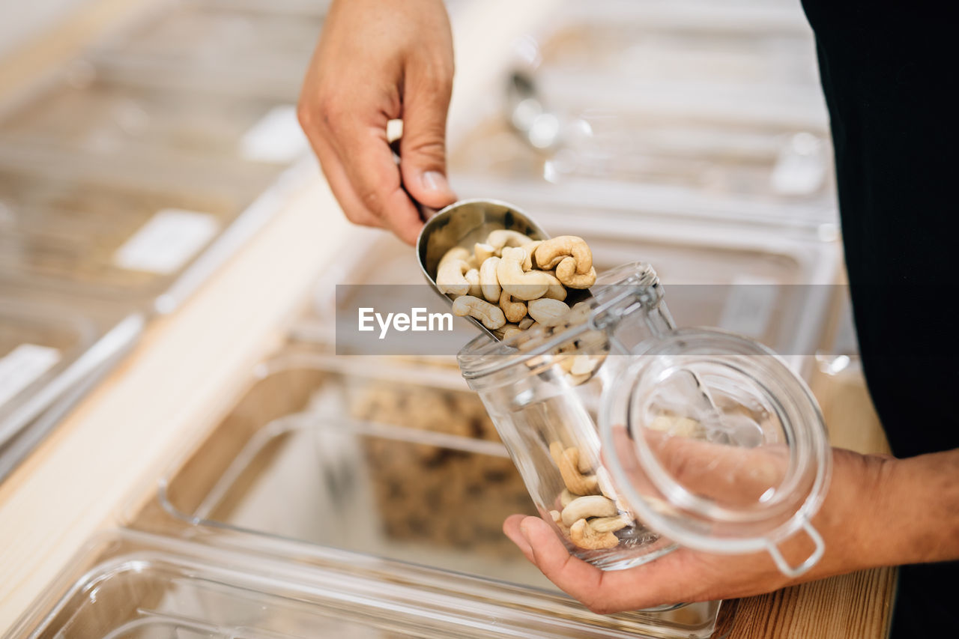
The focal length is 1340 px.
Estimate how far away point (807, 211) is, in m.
0.909
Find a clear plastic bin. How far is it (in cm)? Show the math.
Pixel: (366, 474)
Endpoints: (213, 436), (712, 604)
Size in pixels = √((712 − 213)² + (604 − 436)²) = 527 px
True size ≈ 31.6 cm
Distance = focal length × true size / size in pixels = 1340 × 31.6 / 527 = 80.3 cm
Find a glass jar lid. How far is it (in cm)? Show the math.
Pixel: (718, 443)
Endpoints: (631, 359), (821, 547)
Size in pixels = √((821 − 631)² + (547 − 359)²) = 267 px
True size ≈ 10.8 cm
Distance = focal length × true size / size in pixels = 1340 × 10.8 / 267 = 54.2 cm
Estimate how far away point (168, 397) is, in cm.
74.6
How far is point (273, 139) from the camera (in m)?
1.008
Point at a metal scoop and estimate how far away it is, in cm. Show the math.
Pixel: (468, 233)
Endpoints: (419, 262), (518, 208)
Size in pixels = √((518 − 419)² + (262 − 208)²) = 113 px
True size ≈ 5.6 cm
Distance = focal length × true size / size in pixels = 1340 × 5.6 / 113 = 66.4 cm
